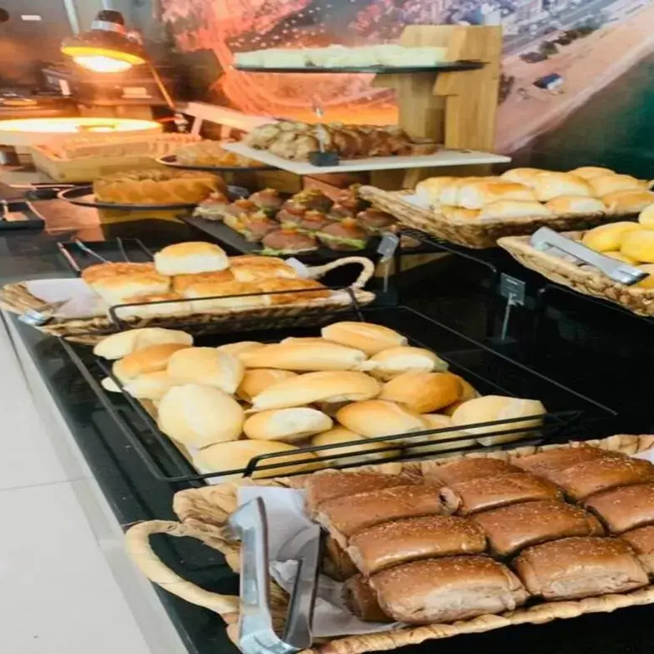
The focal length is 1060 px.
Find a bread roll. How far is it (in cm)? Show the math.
Position in the image: (447, 589)
Edges: (376, 592), (523, 587)
Span in the image = √((523 − 376)² + (592 − 587)²) = 147 px
True span ≈ 9.1 cm
Depth = focal length × true span / span in the image = 1060 × 9.1 / 147 = 65.6 cm
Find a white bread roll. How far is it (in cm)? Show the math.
Position in the image: (317, 390)
Edges: (251, 401), (378, 382)
Span in the image = √((378 − 251)² + (401 − 382)²) = 128 px
True span ≈ 11.6 cm
Depth = focal length × true span / span in the image = 1060 × 11.6 / 128 = 96.1 cm
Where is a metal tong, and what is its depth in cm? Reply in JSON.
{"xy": [260, 582], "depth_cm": 60.5}
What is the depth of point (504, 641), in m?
0.698
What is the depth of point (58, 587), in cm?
121.4
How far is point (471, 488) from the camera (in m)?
0.752
